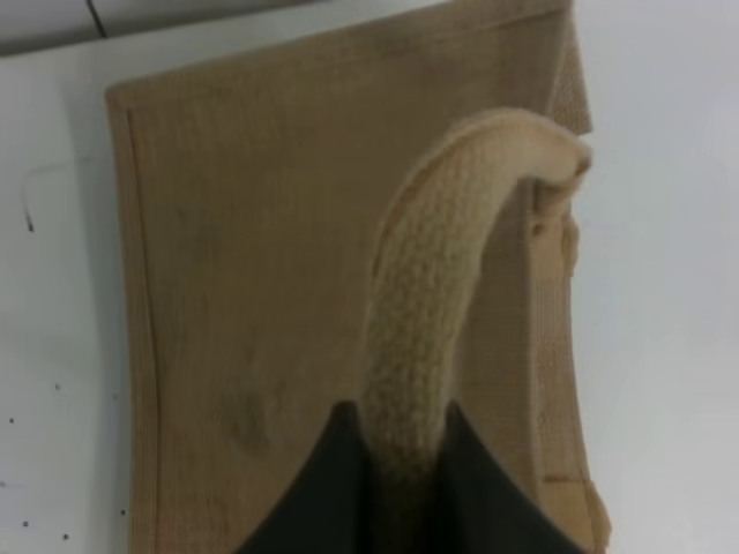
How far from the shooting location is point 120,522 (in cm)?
42.9

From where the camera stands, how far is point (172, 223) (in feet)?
1.441

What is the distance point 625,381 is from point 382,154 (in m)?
0.204

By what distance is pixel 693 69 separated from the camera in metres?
0.471

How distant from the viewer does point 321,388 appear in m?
0.404

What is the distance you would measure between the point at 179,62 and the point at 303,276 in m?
0.182

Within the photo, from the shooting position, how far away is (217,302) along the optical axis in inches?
16.80

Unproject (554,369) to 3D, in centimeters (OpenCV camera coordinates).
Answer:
(11.4, 5.9, 43.0)

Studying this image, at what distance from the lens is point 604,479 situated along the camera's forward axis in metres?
0.426

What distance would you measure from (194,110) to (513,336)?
0.243 meters

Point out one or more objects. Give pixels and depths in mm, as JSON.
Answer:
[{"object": "bag", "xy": [255, 231], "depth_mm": 427}]

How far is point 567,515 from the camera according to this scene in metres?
0.421

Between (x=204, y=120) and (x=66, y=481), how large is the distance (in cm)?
23.7

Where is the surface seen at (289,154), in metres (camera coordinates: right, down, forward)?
(-0.048, -0.073, 0.428)

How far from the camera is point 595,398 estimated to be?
17.03 inches
